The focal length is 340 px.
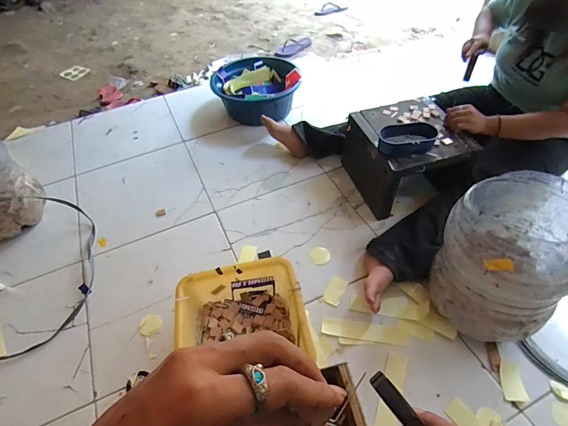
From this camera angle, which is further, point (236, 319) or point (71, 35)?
point (71, 35)

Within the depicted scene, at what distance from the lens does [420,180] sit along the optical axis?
121.4cm

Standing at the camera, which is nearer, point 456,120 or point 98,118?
point 456,120

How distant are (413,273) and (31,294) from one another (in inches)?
39.30

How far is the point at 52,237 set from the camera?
1.025 meters

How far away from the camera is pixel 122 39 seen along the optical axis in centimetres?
206.1

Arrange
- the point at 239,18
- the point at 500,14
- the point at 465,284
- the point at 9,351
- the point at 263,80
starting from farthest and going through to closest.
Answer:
the point at 239,18 → the point at 263,80 → the point at 500,14 → the point at 9,351 → the point at 465,284

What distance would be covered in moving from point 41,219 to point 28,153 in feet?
1.188

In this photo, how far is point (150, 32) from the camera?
2.053 metres

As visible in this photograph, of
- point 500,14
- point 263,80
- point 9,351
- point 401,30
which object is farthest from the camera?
point 401,30

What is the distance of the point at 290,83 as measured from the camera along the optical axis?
4.131ft

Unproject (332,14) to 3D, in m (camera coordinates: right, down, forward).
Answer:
(0.281, -1.161, 1.975)

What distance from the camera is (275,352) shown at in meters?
0.200

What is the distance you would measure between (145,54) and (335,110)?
125.8 centimetres

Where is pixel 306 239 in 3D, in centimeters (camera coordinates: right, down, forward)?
(6.4, 7.7, 97.5)

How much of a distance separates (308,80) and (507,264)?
3.810 feet

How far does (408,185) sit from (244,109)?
25.62 inches

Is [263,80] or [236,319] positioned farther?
[263,80]

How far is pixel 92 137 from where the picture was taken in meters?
1.300

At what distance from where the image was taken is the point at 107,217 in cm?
104.5

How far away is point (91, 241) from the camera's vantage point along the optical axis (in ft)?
3.273

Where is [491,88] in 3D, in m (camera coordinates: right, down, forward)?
(0.667, -0.401, 1.087)

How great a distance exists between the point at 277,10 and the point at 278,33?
0.310 m
